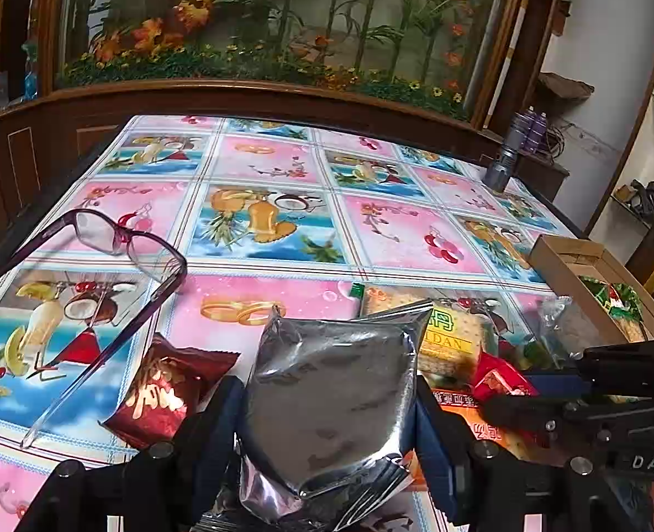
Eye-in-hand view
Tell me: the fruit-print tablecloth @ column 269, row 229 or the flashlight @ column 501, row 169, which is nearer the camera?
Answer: the fruit-print tablecloth
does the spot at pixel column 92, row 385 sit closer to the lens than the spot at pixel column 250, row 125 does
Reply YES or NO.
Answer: YES
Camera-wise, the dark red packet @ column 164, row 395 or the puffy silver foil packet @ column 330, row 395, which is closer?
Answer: the puffy silver foil packet
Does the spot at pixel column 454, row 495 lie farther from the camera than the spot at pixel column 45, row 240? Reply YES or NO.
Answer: NO
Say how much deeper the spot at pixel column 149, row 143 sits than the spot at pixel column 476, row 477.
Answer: 0.337 m
